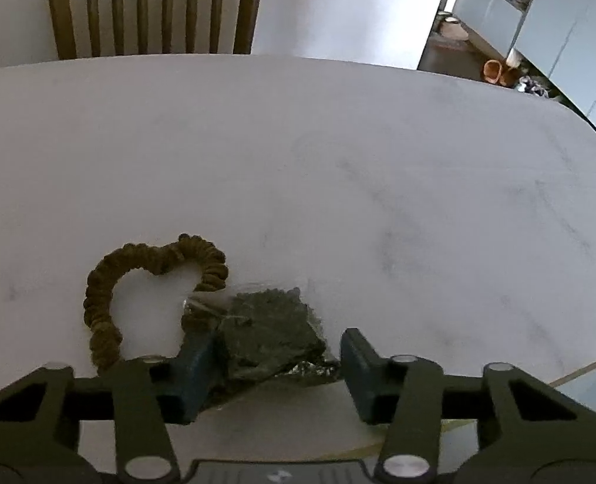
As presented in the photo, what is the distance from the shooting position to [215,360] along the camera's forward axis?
0.135 m

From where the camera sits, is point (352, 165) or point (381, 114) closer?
point (352, 165)

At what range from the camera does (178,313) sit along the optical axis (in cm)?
18.2

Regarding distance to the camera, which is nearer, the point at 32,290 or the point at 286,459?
the point at 286,459

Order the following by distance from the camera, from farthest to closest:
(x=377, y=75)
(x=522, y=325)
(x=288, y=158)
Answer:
(x=377, y=75) → (x=288, y=158) → (x=522, y=325)

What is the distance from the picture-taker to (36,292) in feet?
0.572

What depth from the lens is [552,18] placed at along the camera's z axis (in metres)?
1.778

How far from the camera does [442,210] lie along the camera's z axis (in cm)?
25.6

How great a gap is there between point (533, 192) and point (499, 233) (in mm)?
67

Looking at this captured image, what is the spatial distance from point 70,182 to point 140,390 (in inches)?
6.72

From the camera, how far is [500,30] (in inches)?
85.21

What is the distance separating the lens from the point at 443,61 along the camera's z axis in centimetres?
220.0

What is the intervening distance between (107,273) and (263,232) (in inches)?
3.16

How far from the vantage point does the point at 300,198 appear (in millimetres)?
240

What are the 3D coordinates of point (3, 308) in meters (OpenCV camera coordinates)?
(-0.133, 0.031, 0.165)

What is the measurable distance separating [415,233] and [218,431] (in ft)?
0.490

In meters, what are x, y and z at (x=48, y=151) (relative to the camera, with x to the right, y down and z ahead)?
(-0.149, -0.054, 0.229)

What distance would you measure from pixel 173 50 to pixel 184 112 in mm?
728

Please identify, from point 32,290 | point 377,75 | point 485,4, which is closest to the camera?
point 32,290

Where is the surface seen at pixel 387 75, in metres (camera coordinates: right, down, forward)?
(0.077, -0.139, 0.348)

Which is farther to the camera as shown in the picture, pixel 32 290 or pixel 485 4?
pixel 485 4

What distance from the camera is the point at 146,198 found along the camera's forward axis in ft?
0.723

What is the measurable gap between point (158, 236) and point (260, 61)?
0.188 m
